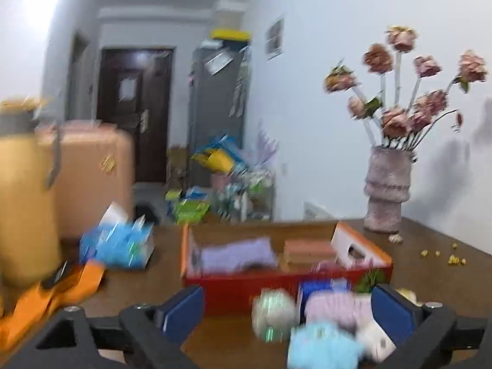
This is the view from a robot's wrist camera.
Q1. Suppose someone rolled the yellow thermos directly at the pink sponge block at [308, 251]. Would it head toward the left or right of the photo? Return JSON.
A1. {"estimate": "right"}

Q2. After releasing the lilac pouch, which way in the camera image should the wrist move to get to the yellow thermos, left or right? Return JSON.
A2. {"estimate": "left"}

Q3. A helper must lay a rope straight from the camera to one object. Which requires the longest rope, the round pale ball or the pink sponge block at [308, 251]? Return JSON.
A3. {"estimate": "the pink sponge block"}

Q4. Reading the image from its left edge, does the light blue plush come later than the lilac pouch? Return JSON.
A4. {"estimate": "yes"}

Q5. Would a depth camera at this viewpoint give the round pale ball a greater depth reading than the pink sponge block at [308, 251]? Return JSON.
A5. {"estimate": "no"}

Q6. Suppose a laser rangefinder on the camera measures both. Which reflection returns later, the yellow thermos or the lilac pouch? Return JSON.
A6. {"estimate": "the lilac pouch"}

